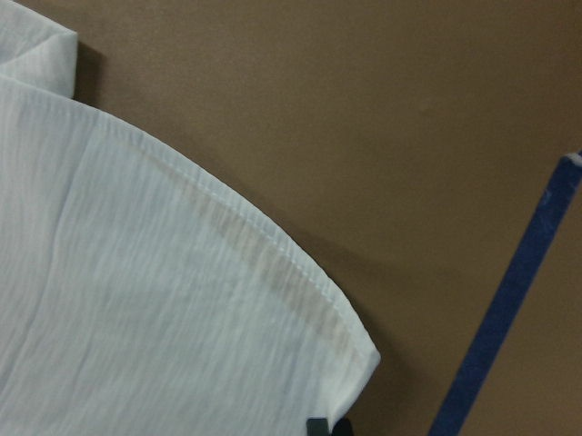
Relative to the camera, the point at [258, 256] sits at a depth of 17.9 centimeters.
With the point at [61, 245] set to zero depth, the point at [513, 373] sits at -3.7 centimeters.
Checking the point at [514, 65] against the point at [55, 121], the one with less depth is the point at [514, 65].
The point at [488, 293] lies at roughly 16.3 centimeters from the camera.
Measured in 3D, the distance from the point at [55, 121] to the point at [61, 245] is 5.9 centimeters.
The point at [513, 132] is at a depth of 16.3 centimeters.
